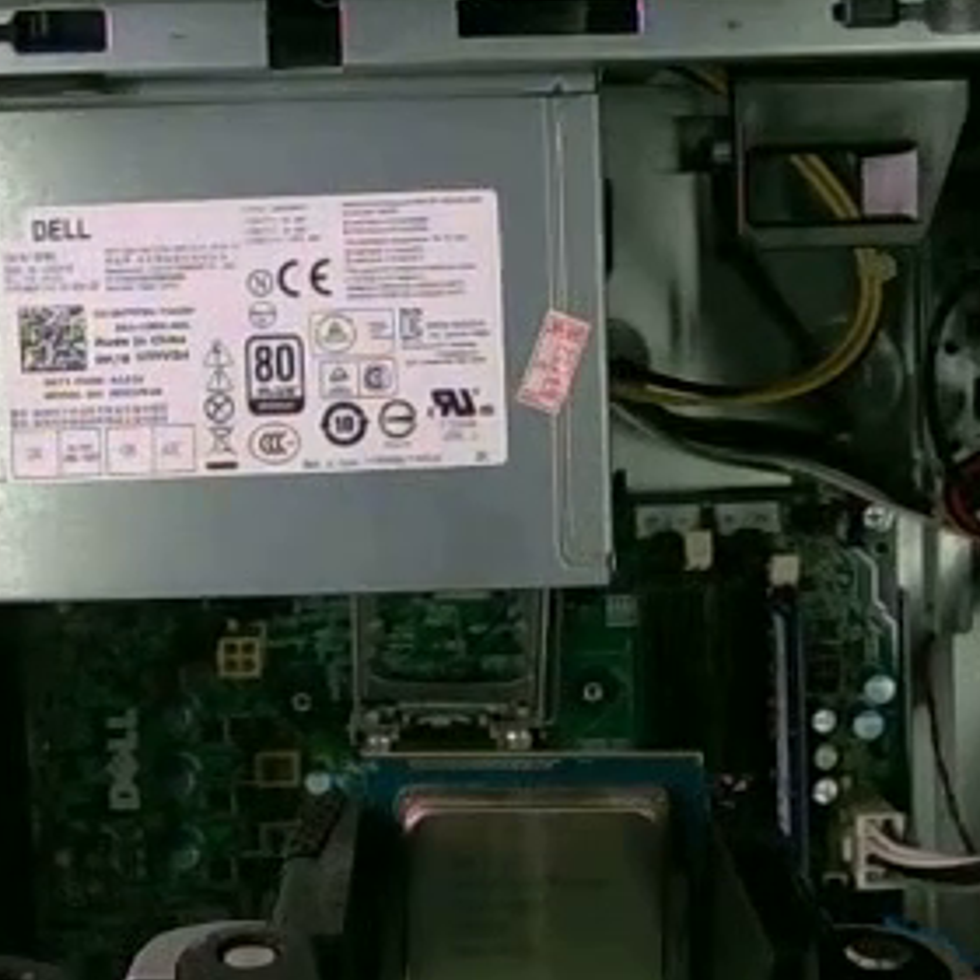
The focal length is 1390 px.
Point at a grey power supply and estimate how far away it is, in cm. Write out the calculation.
Pixel: (176, 344)
Edges: (173, 93), (186, 597)
Span in the image = sqrt((186 - 173)^2 + (597 - 93)^2) = 504 px
True span: about 7.8 cm
Distance from the camera = focal length * true span / span in the image = 1390 * 7.8 / 504 = 21.5 cm
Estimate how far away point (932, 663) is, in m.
0.368
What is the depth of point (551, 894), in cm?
14.8
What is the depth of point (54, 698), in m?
0.354
